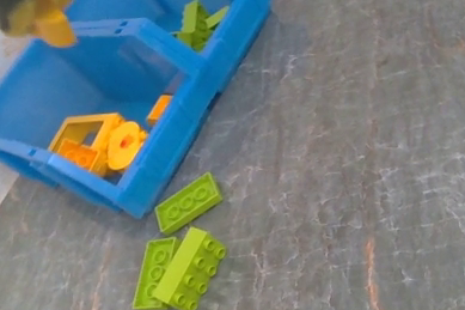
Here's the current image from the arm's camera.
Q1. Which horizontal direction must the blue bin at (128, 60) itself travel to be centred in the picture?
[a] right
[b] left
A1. [a] right

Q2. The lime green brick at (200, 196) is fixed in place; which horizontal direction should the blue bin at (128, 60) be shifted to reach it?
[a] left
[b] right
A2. [b] right

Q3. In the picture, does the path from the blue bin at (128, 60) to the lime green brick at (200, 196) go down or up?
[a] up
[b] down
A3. [b] down

